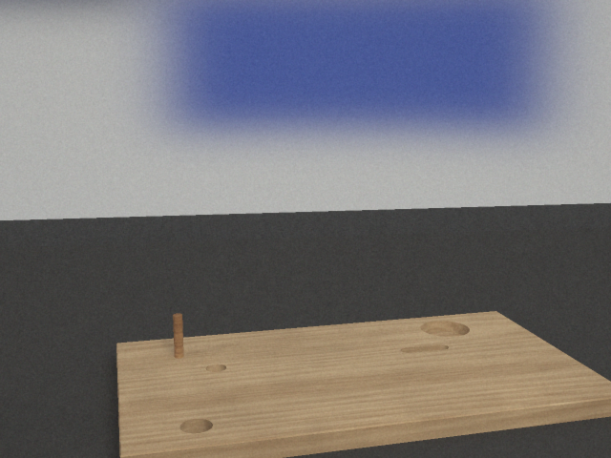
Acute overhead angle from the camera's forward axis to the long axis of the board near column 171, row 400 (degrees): 76
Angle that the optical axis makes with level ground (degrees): 12
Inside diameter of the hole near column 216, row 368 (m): 0.009
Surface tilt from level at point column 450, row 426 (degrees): 90
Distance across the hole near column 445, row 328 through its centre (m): 0.025
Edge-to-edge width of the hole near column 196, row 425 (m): 0.012
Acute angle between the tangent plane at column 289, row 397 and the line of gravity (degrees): 90
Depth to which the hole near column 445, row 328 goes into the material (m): 0.006
